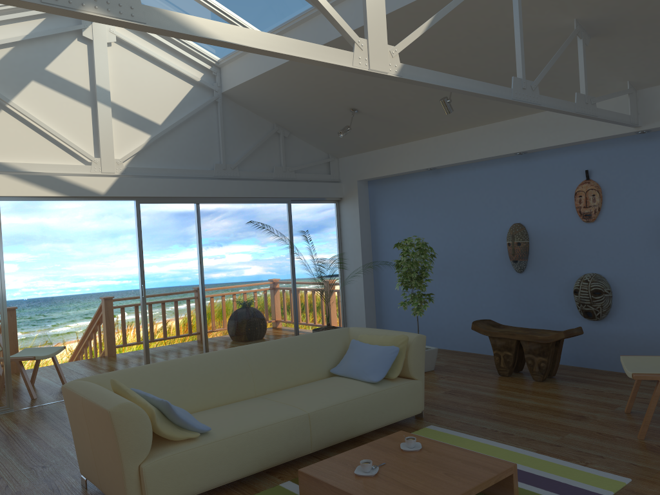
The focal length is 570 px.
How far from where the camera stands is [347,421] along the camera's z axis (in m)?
3.79

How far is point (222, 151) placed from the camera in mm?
6799

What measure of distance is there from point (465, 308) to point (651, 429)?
2.97 m

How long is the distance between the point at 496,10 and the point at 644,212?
7.54 feet

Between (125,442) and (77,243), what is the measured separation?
394 inches

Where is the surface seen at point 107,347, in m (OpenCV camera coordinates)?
(-3.04, 1.37, 7.84)

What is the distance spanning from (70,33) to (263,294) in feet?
11.7

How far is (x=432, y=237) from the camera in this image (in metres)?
7.04

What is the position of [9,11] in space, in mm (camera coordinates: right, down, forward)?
(-3046, -2244, 5429)

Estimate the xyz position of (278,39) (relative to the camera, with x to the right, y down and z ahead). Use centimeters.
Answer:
(-23, -91, 251)

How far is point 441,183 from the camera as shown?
22.6ft

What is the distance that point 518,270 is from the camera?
20.0 feet

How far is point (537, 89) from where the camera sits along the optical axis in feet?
12.8

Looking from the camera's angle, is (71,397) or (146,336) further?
(146,336)

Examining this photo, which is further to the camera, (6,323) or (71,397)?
(6,323)

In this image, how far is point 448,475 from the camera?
2.82 m

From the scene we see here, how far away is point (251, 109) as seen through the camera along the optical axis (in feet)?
23.2

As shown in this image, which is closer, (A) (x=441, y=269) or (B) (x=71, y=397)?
(B) (x=71, y=397)

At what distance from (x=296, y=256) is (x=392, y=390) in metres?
3.03

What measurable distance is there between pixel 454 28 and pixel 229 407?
11.3 feet

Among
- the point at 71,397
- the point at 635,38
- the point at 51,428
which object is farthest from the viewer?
the point at 51,428

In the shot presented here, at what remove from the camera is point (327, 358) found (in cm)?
456

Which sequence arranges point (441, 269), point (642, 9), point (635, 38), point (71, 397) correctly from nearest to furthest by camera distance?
1. point (71, 397)
2. point (642, 9)
3. point (635, 38)
4. point (441, 269)
